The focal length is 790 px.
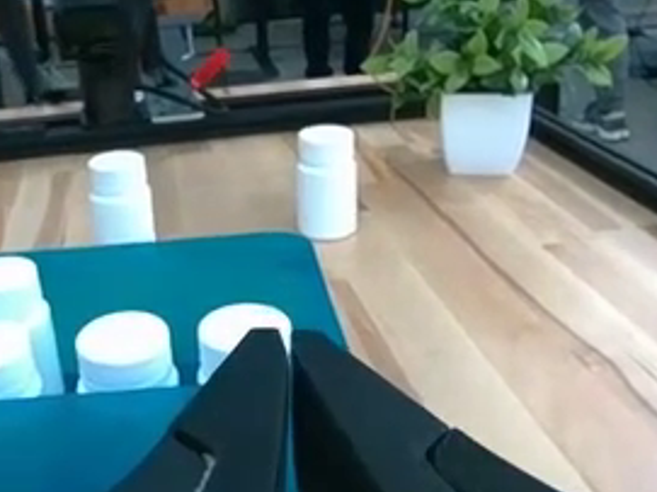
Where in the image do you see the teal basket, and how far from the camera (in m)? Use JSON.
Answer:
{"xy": [25, 442], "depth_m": 0.271}

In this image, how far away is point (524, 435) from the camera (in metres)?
0.359

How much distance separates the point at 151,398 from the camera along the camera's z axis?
0.895 ft

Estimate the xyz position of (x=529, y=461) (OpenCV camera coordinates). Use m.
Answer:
(0.083, 0.090, 0.344)

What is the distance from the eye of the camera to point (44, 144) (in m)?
0.706

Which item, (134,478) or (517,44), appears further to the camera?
(517,44)

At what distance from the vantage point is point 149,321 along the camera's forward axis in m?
0.304

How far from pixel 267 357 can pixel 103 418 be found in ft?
0.647

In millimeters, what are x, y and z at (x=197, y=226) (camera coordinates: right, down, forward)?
(-96, -14, 565)

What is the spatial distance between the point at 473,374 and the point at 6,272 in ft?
0.750

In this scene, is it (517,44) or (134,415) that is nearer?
(134,415)

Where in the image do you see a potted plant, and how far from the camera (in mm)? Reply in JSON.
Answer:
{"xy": [493, 49], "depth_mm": 590}

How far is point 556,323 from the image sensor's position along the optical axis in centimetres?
44.4

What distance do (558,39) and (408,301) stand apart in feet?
0.815

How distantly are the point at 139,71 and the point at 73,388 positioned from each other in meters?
0.419

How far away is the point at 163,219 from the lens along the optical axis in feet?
1.885

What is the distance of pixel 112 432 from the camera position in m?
0.275

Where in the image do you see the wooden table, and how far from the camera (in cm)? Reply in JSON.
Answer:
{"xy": [619, 364], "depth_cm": 40.9}

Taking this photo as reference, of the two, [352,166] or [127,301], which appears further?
[352,166]

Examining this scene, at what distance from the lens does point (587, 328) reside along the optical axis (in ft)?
1.441
